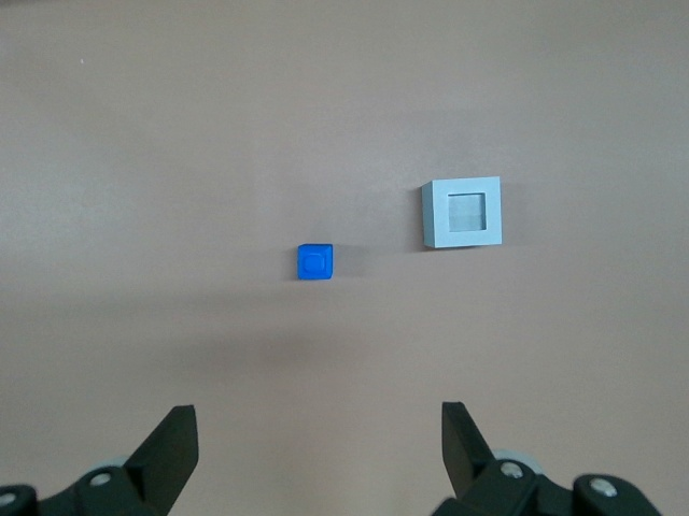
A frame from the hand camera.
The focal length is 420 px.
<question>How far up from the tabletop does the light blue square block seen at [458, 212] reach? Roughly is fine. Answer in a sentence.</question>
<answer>I'd say 7 cm.</answer>
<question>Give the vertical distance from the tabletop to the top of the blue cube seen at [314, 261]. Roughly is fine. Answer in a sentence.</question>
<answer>It reaches 8 cm.</answer>
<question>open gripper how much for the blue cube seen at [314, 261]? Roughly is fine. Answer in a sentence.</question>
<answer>It measures about 5 cm.</answer>
